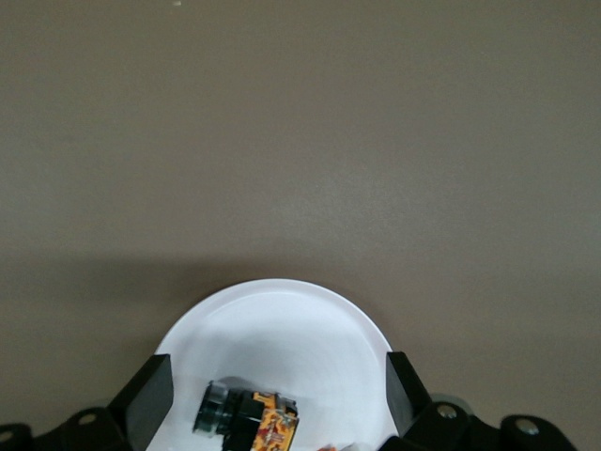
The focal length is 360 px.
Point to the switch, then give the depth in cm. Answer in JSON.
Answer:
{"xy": [247, 420], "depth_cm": 24.0}

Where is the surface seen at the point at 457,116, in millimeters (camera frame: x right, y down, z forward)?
(125, -88, 290)

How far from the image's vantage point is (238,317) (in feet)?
0.88

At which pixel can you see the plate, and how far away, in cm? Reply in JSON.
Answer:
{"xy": [282, 320], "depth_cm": 27.0}

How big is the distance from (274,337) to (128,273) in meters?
0.12

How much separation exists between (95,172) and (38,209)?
49mm

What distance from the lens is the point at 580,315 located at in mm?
290

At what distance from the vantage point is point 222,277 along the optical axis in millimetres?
273

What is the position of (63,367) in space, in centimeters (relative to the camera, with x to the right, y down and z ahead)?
(-17.5, 10.3, 26.3)

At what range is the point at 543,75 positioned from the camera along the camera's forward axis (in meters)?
0.30

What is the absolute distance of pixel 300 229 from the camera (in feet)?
0.91

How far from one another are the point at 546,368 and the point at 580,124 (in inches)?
7.90

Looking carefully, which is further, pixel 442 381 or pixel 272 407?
pixel 442 381

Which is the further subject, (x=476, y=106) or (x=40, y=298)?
(x=476, y=106)

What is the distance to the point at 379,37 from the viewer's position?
0.29 meters

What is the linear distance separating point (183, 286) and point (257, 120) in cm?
13.7

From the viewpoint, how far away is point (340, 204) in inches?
11.05

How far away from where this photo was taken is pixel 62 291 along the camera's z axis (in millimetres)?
265

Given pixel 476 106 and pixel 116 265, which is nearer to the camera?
pixel 116 265
